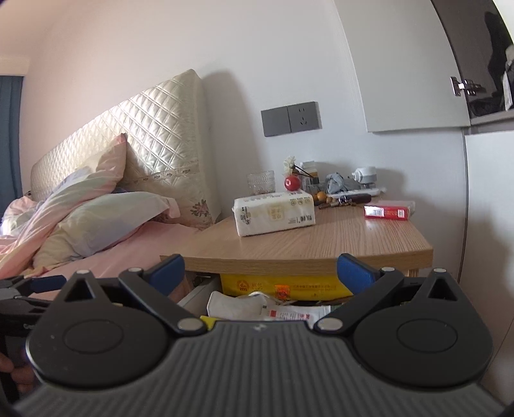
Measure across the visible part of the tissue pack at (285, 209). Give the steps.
Real size ≈ 13.1 cm
Endpoints: (235, 218), (313, 205)
Size in the image = √((313 - 235)² + (218 - 205)²) = 79 px
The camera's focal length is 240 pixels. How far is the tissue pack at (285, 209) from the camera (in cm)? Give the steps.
Depth = focal length × real size / size in the image = 240 × 13.1 / 79 = 39.8 cm
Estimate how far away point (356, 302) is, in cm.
6.5
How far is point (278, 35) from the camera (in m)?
0.640
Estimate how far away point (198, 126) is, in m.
0.700
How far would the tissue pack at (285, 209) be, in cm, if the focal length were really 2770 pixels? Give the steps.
Depth = focal length × real size / size in the image = 2770 × 13.1 / 79 = 459.3 cm
